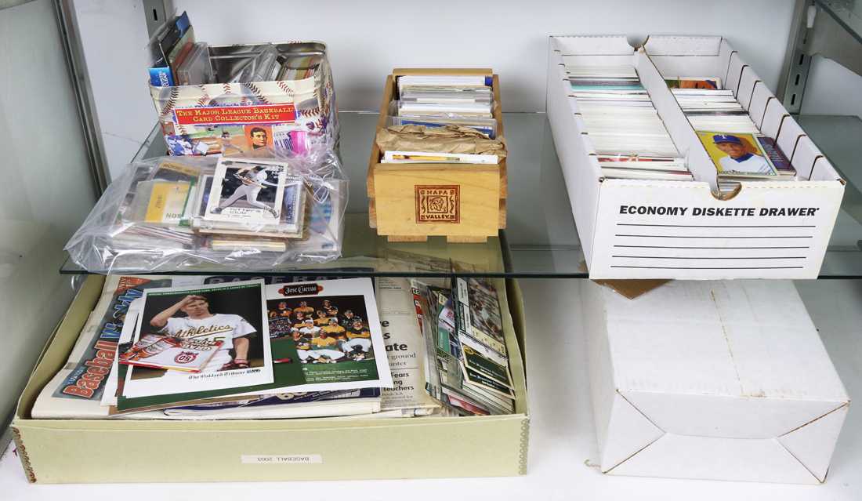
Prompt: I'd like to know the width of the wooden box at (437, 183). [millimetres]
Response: Probably around 133 mm.

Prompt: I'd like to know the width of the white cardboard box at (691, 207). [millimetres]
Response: Probably around 222 mm.

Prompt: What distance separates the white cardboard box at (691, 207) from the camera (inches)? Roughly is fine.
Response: I'd estimate 31 in.

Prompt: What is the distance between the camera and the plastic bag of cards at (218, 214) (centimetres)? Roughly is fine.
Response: It's 89 cm away.

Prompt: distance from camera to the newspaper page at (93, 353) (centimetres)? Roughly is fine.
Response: Depth: 98 cm.

